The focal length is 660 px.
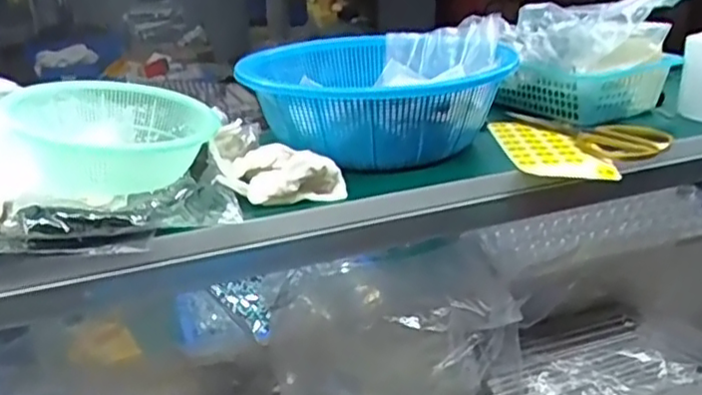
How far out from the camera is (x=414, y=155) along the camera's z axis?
61.0 cm

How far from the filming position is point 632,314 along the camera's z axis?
0.887 metres

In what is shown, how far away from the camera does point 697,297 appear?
1.004 metres

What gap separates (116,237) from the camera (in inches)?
19.25

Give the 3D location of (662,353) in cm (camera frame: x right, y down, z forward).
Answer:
(38.0, 19.0, 80.7)

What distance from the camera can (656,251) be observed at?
36.02 inches

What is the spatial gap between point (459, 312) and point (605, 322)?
0.305 metres

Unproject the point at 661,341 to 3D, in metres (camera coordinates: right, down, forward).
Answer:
(0.388, 0.180, 0.827)

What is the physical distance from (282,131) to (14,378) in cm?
33.1

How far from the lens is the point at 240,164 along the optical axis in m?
0.587

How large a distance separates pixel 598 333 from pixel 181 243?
23.04 inches

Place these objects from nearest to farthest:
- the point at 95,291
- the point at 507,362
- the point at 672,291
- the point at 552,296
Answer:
the point at 95,291, the point at 507,362, the point at 552,296, the point at 672,291

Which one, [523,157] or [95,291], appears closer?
[95,291]

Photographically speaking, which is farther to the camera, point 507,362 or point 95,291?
point 507,362

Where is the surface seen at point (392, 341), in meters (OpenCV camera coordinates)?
(0.042, 0.147, 0.674)

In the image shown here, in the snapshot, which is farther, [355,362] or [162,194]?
[355,362]

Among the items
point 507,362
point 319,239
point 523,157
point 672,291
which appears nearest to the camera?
point 319,239

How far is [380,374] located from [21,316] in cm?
35.2

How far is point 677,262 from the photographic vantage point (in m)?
0.943

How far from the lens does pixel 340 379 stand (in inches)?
27.22

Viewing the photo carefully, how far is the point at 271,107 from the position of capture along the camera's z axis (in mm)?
632

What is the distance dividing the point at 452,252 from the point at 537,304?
21.6cm

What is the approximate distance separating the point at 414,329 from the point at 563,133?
10.24 inches
